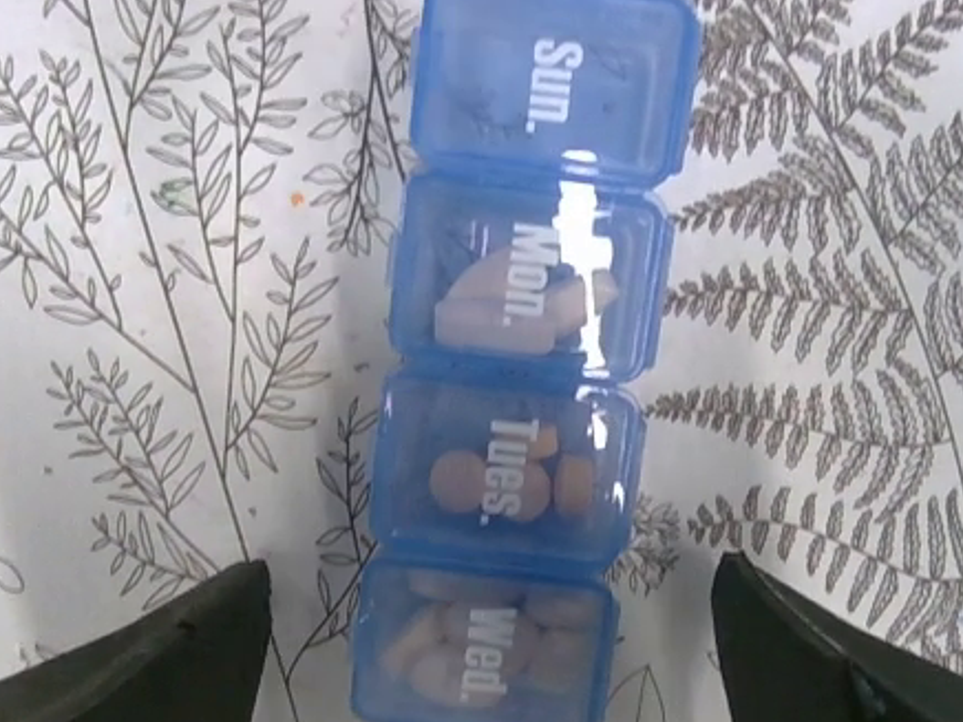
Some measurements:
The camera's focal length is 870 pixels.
how much left or right till im lined up with the label at x=555, y=60
Roughly is fine.
Right: 1 cm
What's the remaining forward stroke to the label at x=555, y=60? Roughly is fine.
4 cm
